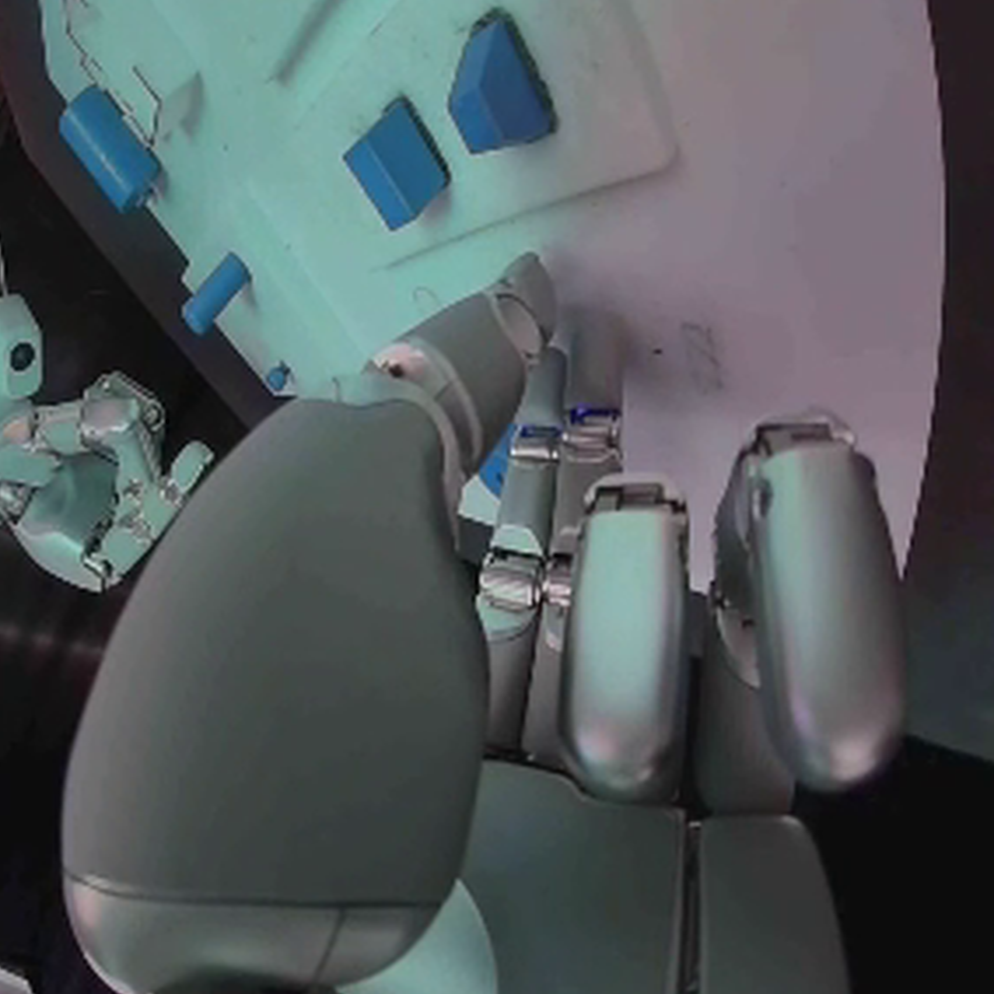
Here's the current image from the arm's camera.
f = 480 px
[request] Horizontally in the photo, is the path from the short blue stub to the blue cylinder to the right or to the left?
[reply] left
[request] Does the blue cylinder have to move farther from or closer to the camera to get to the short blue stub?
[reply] closer
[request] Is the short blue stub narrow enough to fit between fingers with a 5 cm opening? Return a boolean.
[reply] true
